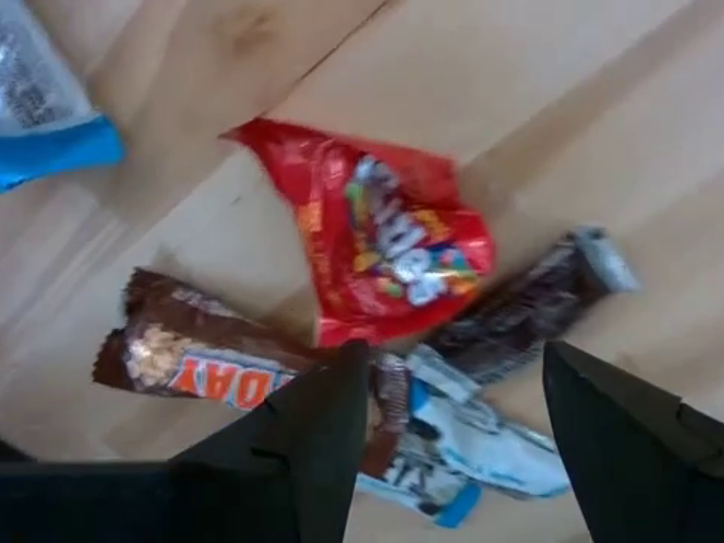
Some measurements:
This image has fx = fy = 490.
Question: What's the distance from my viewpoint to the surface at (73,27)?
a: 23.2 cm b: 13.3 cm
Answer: b

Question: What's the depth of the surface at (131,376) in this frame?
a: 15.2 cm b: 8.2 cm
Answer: a

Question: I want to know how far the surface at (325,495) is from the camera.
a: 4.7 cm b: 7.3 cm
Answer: b

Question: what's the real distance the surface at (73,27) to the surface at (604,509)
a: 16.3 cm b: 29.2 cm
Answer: a

